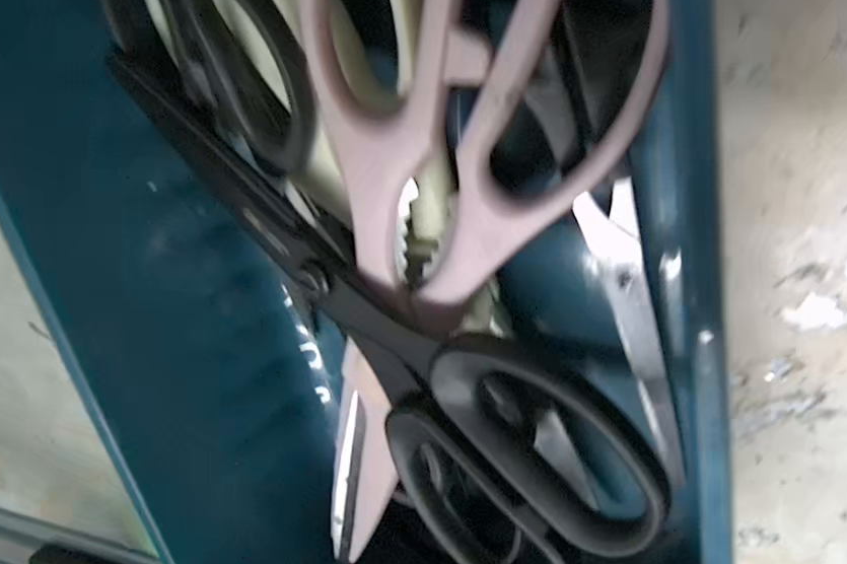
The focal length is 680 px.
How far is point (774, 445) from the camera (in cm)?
18.6
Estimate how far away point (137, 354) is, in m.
0.181
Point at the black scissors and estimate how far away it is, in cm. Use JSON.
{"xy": [461, 382], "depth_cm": 16.3}
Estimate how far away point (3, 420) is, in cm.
32.5
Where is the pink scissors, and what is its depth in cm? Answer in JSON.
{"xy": [385, 142], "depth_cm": 14.3}
